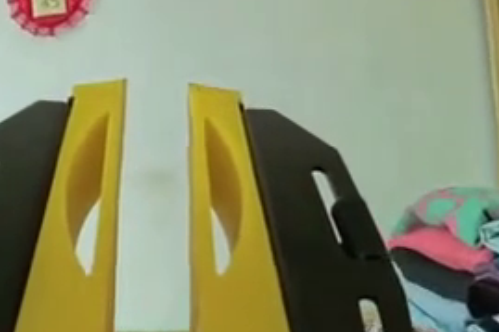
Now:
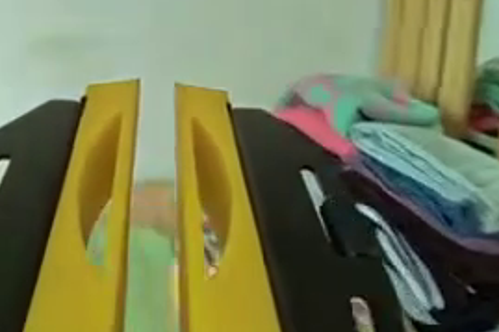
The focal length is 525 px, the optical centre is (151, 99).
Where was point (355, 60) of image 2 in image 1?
[475, 174]
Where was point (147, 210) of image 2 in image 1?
out of view
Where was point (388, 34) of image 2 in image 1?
out of view
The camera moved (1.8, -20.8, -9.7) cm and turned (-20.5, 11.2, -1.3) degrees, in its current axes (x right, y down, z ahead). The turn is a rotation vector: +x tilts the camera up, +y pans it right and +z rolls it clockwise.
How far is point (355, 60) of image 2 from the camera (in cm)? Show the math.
In image 1: (475, 174)
Lens distortion: too large to triangulate
Depth ≈ 237.5 cm
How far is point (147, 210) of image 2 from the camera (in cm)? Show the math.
In image 1: out of view, so can't triangulate
Depth ≈ 203.7 cm
